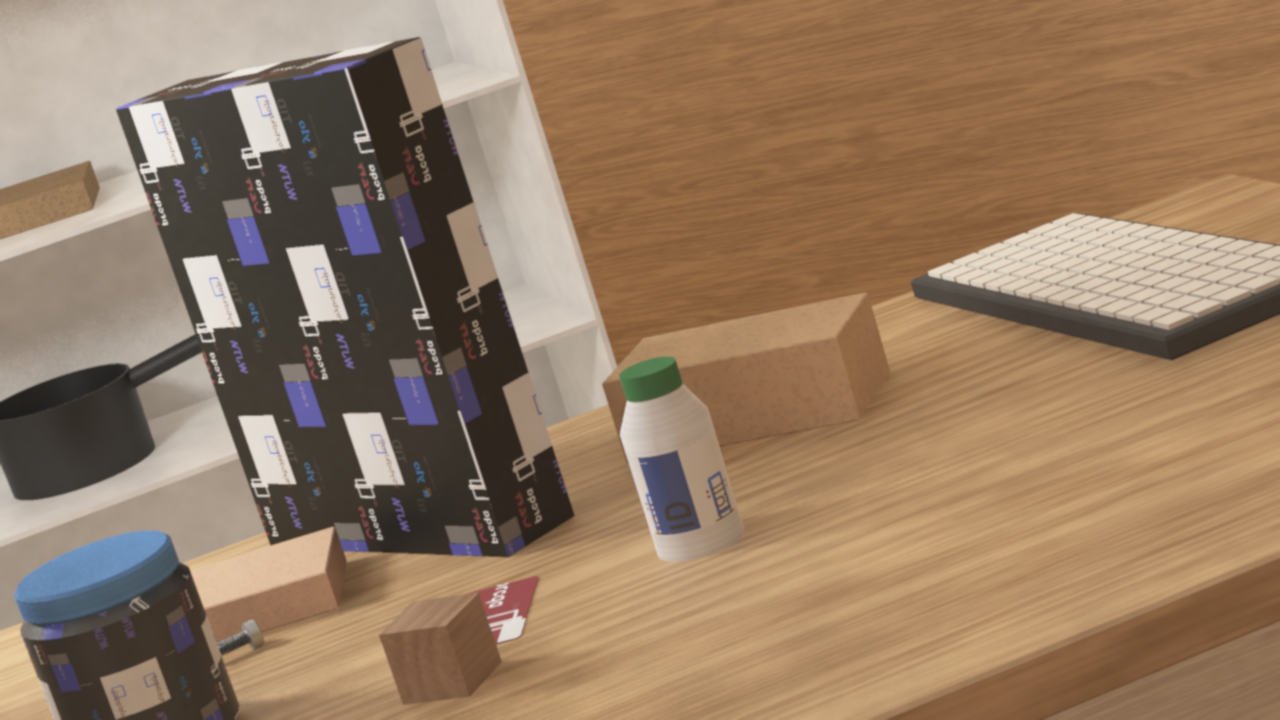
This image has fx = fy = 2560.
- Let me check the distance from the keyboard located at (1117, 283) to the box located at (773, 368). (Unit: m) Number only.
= 0.21
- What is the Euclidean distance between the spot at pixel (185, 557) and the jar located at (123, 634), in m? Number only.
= 1.87
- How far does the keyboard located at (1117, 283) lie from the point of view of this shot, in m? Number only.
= 1.49
